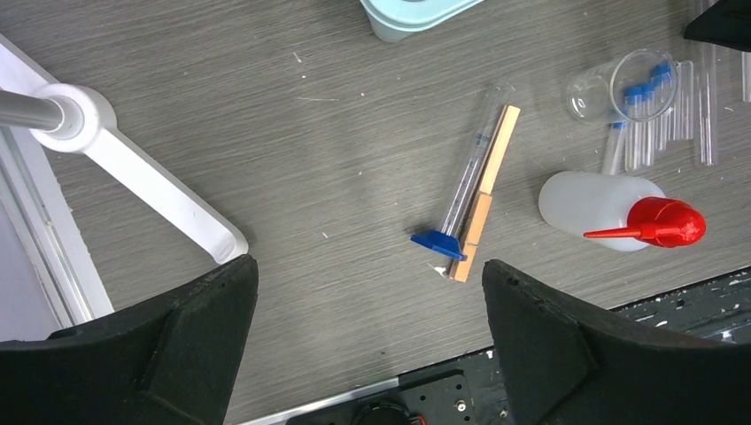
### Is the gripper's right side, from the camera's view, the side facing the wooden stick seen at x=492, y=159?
yes

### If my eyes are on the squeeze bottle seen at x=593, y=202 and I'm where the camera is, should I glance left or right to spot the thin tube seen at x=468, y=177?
left

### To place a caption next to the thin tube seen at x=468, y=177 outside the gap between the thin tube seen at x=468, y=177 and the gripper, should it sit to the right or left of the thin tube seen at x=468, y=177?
right

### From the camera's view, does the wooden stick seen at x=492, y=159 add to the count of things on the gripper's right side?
yes

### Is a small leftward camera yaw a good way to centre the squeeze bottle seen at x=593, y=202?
no

